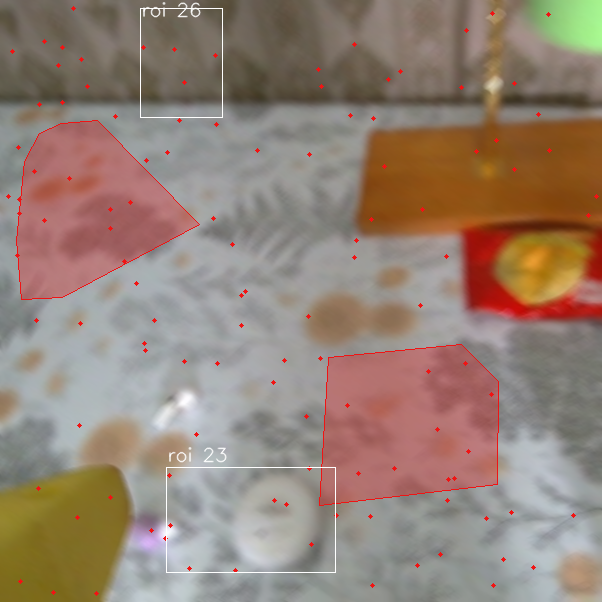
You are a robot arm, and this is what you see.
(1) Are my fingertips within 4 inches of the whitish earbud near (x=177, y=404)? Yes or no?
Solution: no
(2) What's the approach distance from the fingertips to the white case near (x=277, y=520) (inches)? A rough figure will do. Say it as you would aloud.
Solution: five inches
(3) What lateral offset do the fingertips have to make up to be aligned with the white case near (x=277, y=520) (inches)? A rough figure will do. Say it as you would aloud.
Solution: two inches left
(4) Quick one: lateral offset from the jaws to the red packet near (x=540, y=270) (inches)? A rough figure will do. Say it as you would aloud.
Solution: five inches right
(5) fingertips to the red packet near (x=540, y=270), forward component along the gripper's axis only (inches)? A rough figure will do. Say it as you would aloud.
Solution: ten inches
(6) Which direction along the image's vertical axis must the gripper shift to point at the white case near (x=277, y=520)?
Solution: down
